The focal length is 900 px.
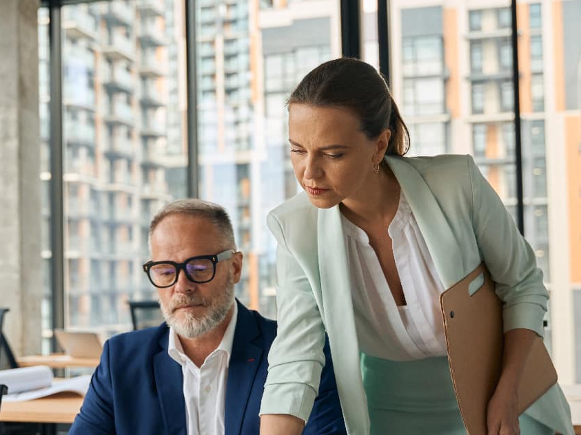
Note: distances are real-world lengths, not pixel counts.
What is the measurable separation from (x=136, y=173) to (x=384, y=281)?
5.50 meters

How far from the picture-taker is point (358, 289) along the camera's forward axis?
163cm

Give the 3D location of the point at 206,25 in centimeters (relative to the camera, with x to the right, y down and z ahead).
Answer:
(-65, -148, 692)

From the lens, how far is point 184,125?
6.86 m

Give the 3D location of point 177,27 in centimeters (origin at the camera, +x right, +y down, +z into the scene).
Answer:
(-88, -148, 693)

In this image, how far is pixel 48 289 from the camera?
6896 mm

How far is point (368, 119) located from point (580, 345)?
5135 mm

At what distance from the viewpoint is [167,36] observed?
273 inches

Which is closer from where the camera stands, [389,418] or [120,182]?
[389,418]

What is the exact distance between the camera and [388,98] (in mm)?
1562

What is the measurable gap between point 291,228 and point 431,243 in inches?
9.6

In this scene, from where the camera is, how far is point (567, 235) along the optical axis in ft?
20.6

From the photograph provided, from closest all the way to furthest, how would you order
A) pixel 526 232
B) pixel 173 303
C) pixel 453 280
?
pixel 453 280 < pixel 173 303 < pixel 526 232

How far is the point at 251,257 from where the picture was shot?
6.72m

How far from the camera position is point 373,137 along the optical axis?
4.95 feet

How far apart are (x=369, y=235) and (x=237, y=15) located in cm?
552

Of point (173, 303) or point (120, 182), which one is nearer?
point (173, 303)

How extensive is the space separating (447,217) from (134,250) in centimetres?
562

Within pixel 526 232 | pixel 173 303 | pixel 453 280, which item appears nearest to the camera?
pixel 453 280

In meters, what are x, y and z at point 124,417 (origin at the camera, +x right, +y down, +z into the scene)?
(-0.34, 0.41, 1.79)

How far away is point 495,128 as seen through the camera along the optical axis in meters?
6.38

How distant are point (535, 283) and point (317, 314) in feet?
1.32
